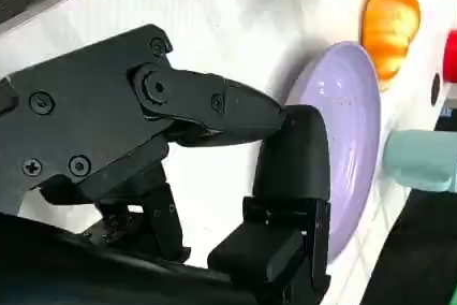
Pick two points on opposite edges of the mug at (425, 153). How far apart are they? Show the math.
Physical size ≈ 7.7 cm
Opposite edges: (424, 190), (427, 131)
Apparent size = √((427 − 424)² + (190 − 131)²) = 59 px
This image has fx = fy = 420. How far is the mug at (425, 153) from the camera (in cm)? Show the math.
Depth = focal length × physical size / apparent size = 420 × 7.7 / 59 = 54.8 cm
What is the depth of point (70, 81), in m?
0.071
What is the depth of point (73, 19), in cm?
17.0
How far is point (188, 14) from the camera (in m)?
0.222
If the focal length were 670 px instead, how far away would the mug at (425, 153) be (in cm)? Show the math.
Depth = focal length × physical size / apparent size = 670 × 7.7 / 59 = 87.4 cm
